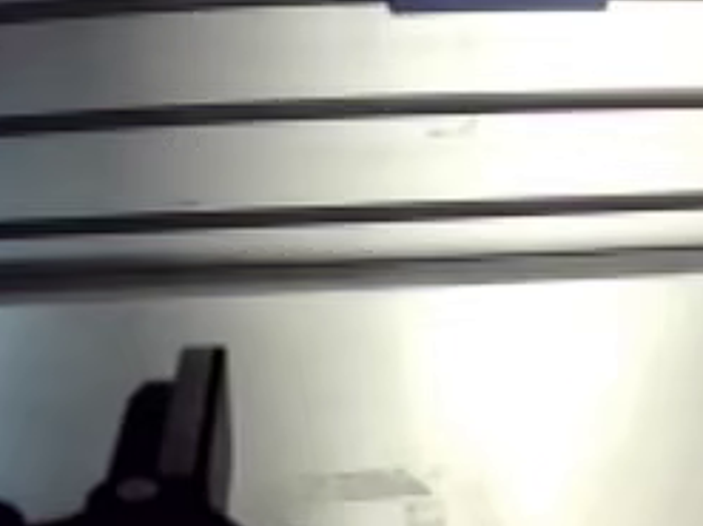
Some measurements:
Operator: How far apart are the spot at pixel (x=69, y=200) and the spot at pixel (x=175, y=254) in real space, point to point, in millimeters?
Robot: Roughly 53 mm in a straight line.
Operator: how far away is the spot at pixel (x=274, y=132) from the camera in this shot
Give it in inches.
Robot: The spot at pixel (x=274, y=132) sits about 17.8 in away.
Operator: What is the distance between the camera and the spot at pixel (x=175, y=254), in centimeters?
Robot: It's roughly 48.2 cm from the lens.
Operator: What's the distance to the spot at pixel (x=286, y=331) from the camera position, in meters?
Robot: I'd estimate 0.489 m.
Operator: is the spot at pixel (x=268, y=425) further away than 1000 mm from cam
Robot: no
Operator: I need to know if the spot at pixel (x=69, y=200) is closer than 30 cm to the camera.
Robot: no
